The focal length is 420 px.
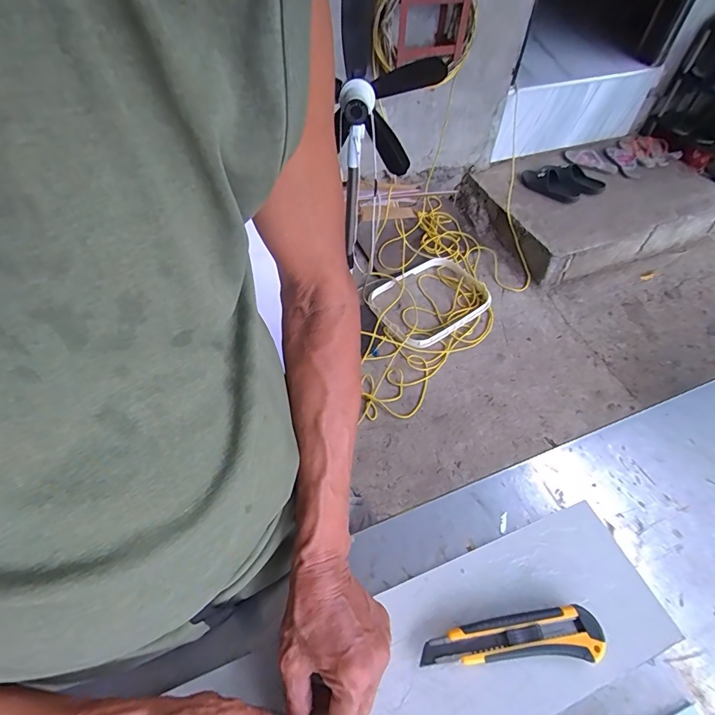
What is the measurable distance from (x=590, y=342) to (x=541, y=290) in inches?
11.24

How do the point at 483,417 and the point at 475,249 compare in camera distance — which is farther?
the point at 475,249

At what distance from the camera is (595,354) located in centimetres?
156.8

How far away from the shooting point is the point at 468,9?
1.28m

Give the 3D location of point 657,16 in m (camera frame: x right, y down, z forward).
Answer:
(1.229, -1.397, 1.691)

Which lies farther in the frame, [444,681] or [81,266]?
[444,681]

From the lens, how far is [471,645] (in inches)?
14.67

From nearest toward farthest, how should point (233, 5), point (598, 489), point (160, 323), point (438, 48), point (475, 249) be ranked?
point (233, 5), point (160, 323), point (598, 489), point (438, 48), point (475, 249)

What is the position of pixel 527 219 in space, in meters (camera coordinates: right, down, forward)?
(0.688, -0.558, 1.677)

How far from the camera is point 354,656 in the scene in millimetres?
312

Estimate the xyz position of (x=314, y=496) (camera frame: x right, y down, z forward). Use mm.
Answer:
(-36, 117, 350)

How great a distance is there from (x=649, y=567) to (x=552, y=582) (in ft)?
0.36

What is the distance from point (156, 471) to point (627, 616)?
446 millimetres

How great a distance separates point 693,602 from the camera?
0.41 m

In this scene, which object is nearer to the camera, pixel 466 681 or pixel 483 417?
pixel 466 681

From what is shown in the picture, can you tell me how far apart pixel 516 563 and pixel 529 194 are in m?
1.76

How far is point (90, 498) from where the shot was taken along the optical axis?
0.21 m

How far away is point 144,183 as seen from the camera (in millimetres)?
169

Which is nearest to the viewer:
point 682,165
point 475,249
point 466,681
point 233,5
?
point 233,5

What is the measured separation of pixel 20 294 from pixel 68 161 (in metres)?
0.05

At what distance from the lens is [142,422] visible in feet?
0.76

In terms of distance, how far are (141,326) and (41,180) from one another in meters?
0.08

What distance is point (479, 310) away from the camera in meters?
1.62
